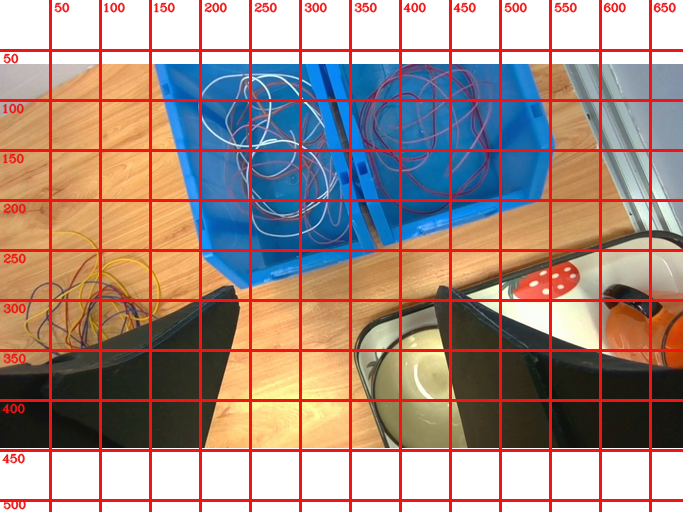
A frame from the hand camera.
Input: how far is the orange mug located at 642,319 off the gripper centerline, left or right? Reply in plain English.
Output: 0.264 m to the right, more or less.
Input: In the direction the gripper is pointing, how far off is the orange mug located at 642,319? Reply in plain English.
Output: The orange mug located at 642,319: 0.063 m.
